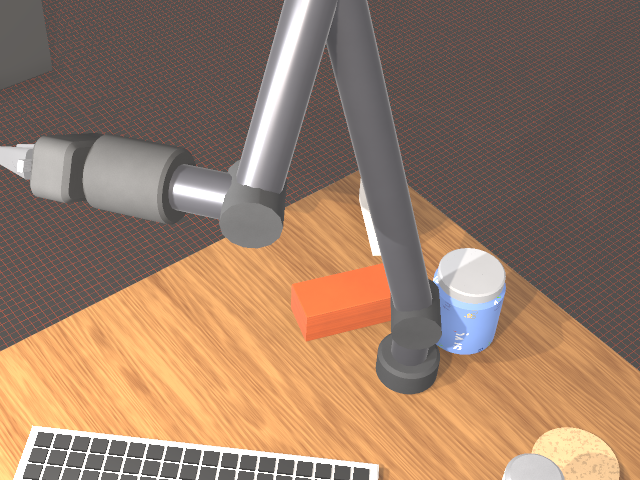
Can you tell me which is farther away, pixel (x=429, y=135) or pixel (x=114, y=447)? pixel (x=429, y=135)
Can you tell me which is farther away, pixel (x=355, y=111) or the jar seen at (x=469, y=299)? jar seen at (x=469, y=299)
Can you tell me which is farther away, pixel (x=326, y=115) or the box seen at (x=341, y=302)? pixel (x=326, y=115)
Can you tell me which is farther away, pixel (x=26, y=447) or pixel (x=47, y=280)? pixel (x=47, y=280)
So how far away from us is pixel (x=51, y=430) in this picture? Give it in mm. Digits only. 1065
